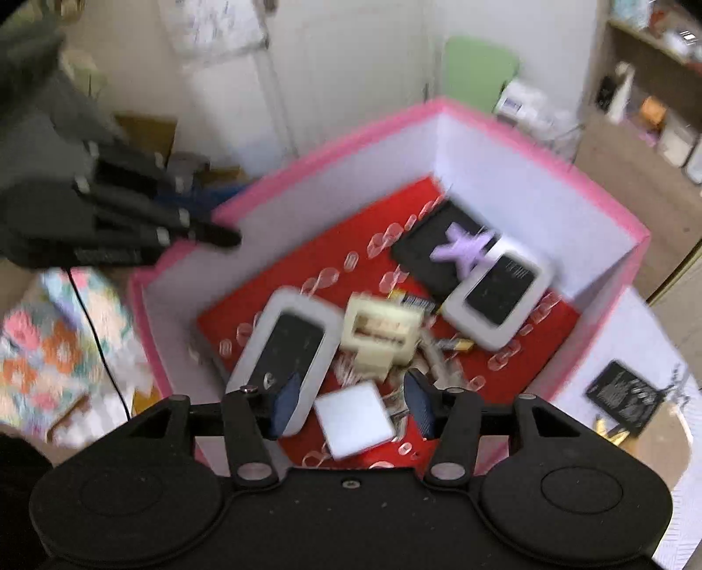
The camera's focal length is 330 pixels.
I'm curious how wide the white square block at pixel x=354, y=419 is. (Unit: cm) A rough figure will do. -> 4
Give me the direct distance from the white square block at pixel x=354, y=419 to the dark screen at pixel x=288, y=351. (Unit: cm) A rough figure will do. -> 7
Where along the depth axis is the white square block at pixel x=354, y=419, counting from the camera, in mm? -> 207
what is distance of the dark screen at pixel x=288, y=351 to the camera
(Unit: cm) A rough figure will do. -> 23
